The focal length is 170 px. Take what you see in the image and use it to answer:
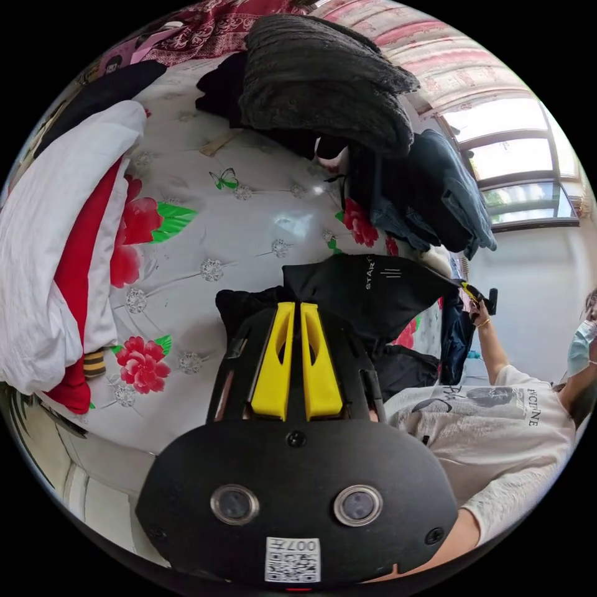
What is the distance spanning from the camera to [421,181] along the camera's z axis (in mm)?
286

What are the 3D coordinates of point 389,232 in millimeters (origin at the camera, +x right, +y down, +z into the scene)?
(290, -229, 508)

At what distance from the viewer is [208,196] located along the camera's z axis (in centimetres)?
22.8

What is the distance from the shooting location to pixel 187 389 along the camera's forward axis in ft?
0.68

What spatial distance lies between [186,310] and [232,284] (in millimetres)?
78

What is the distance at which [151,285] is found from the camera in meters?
0.19

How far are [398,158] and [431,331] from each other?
2.534ft

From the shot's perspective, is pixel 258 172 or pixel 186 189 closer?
pixel 186 189

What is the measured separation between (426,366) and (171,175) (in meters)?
1.05

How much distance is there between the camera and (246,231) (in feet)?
0.87

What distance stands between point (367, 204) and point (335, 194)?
9.6cm

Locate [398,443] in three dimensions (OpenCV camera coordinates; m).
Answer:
(0.034, 0.049, 0.043)

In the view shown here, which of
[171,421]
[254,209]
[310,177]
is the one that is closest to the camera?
[171,421]

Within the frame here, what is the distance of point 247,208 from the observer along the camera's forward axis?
266 mm

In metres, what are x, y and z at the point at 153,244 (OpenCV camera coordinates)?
(-0.213, -0.082, 0.186)

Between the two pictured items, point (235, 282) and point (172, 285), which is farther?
point (235, 282)

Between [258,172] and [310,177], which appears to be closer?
[258,172]

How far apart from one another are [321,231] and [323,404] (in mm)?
351

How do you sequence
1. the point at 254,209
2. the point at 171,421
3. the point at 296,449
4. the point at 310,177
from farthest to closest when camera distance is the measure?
the point at 310,177 → the point at 254,209 → the point at 171,421 → the point at 296,449

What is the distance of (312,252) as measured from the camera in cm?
33.9

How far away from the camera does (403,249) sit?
559 mm

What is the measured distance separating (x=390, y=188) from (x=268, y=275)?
0.37 meters

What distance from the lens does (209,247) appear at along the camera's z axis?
0.23 metres
